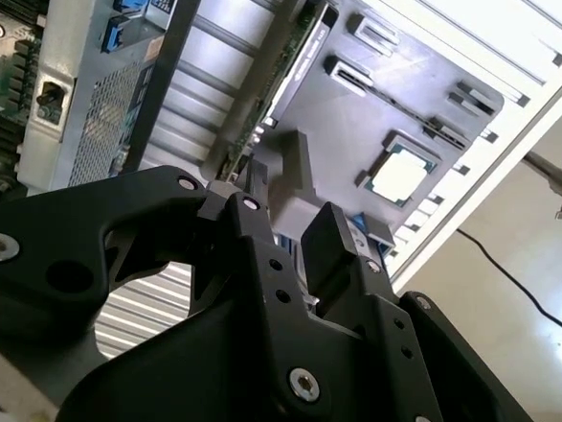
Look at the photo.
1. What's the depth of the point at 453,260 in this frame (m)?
Its depth is about 1.50 m.
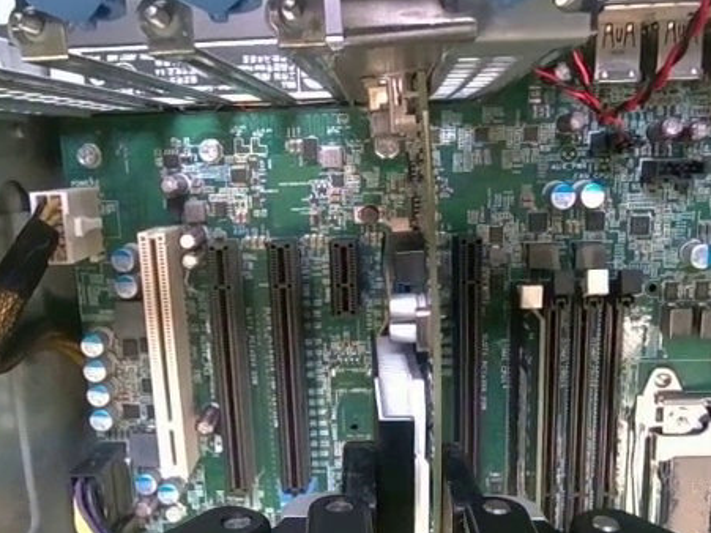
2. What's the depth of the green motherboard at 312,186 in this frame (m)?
Its depth is about 0.20 m.
